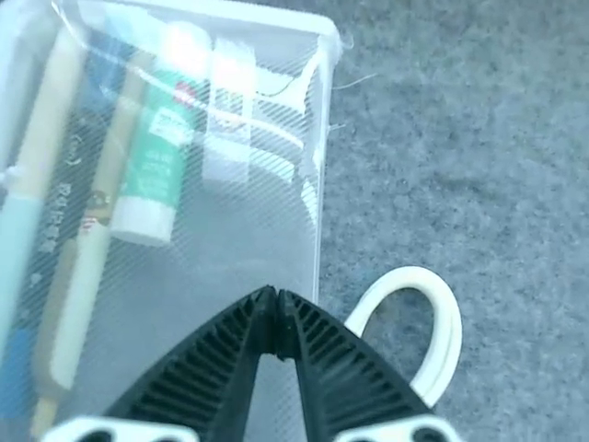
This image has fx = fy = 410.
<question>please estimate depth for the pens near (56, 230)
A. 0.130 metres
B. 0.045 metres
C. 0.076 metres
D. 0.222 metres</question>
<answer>A</answer>
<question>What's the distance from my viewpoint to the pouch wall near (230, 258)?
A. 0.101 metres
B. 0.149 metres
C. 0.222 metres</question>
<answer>B</answer>
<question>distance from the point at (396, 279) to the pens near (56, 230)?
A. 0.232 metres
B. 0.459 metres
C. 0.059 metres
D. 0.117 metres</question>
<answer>D</answer>
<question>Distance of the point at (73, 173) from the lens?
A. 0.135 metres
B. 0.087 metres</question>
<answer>A</answer>
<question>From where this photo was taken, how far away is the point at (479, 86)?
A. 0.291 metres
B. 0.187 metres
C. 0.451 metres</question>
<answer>B</answer>
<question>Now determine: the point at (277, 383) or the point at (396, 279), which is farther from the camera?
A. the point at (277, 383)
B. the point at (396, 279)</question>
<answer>B</answer>
